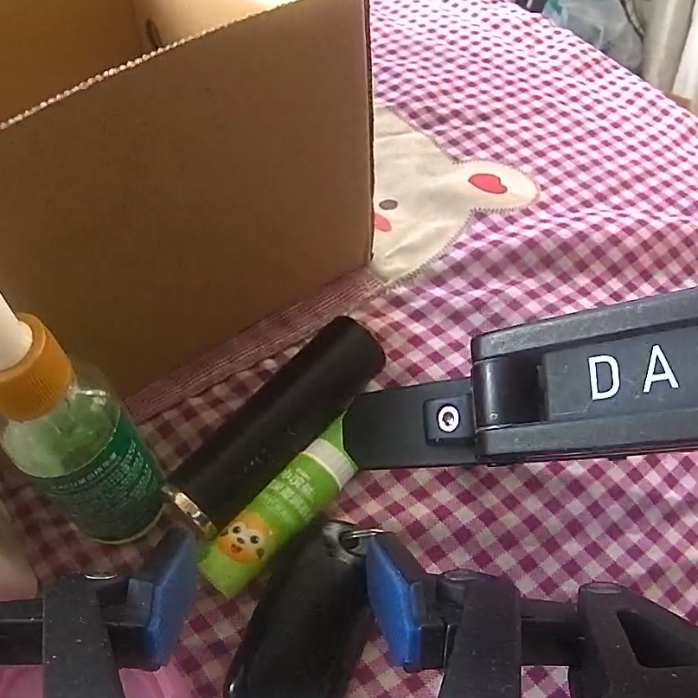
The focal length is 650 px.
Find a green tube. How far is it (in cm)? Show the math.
Pixel: (306, 486)
Edge pixels: (264, 488), (302, 527)
Apparent size = √((302 - 264)² + (527 - 488)²) = 54 px
Actual size ≈ 1.4 cm
Depth = focal length × actual size / apparent size = 650 × 1.4 / 54 = 16.9 cm
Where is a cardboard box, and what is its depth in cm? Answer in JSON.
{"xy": [114, 115], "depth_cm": 13.2}
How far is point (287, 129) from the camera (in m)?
0.163
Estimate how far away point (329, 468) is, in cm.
17.5
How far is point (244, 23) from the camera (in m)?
0.131
